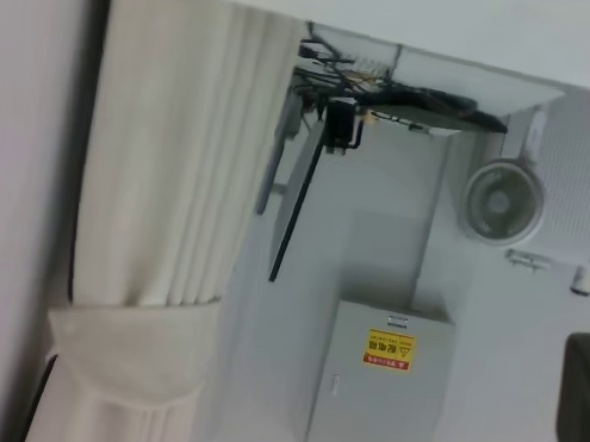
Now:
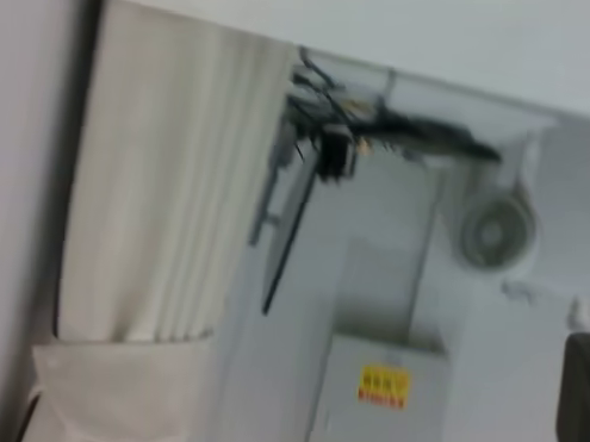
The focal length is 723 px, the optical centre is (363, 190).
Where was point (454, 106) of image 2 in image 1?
[460, 78]
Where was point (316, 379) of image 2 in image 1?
[322, 344]
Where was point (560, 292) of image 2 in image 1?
[565, 261]
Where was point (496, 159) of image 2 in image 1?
[502, 130]
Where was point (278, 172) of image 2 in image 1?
[285, 142]
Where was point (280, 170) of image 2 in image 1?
[287, 141]
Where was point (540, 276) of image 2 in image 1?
[545, 246]
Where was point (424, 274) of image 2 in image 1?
[430, 243]
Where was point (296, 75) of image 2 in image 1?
[303, 49]
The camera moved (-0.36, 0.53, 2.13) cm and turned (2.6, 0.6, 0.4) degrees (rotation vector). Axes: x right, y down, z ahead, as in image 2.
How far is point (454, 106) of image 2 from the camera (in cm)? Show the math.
Match in image 1: (460, 78)
Lens distortion: small
Corrected for the turn = (460, 78) rotated by (-2.6, -0.6, -0.4) degrees = (451, 111)
Shift in y = 111 - 106 = 5 px, too small to triangulate
Estimated depth ≈ 130.7 cm
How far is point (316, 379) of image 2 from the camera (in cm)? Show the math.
Match in image 1: (322, 344)
Lens distortion: small
Corrected for the turn = (322, 344) rotated by (-2.6, -0.6, -0.4) degrees = (315, 379)
Shift in x = 315 - 316 = -1 px, too small to triangulate
Estimated depth ≈ 332.2 cm
